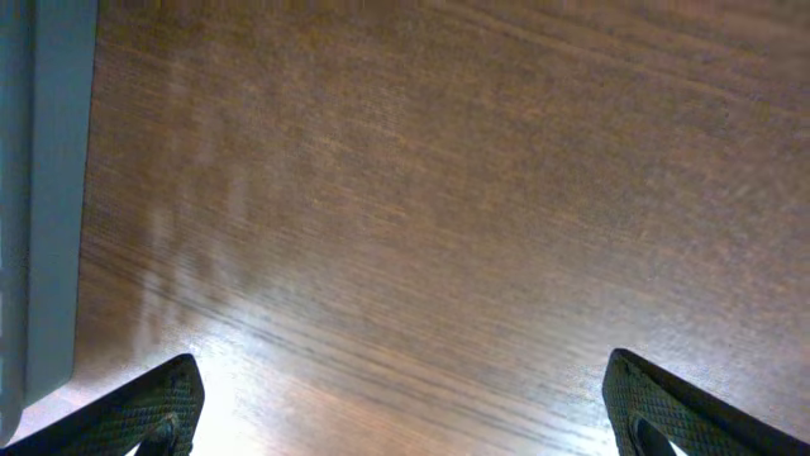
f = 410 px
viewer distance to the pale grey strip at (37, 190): 18.3 cm
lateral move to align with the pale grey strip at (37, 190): 16.5 cm to the left
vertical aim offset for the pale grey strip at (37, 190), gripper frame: 0.7 cm up
